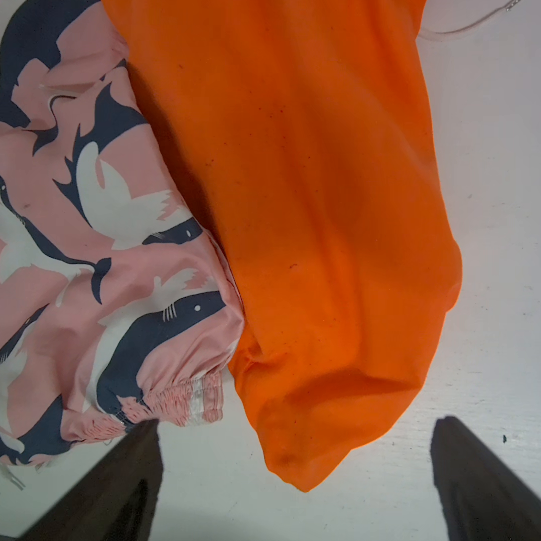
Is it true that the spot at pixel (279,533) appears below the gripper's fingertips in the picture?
Yes.
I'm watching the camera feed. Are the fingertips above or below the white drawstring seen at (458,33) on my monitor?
The fingertips appear below the white drawstring seen at (458,33) in the image.
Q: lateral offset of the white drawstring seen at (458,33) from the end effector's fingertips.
With respect to the gripper tips, the lateral displacement of the white drawstring seen at (458,33) is 4.4 in right.
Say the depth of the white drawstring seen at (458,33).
Along the camera's viewing axis, the white drawstring seen at (458,33) is 9.4 in out.
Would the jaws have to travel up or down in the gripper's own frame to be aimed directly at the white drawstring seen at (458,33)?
In the tool frame, pointing straight at the white drawstring seen at (458,33) requires the gripper to move up.
